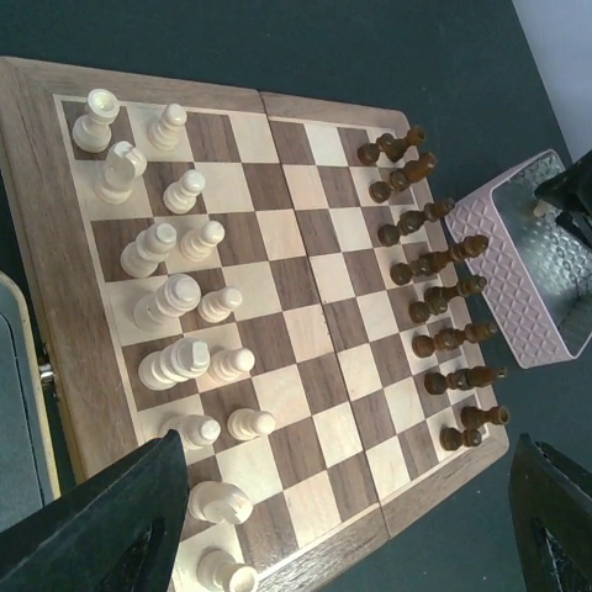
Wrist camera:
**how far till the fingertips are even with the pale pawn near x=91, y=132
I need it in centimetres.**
approx. 16.1 cm

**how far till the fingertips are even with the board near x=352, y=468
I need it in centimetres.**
approx. 13.9 cm

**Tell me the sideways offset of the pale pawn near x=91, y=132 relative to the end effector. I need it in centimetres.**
left by 12.2 cm

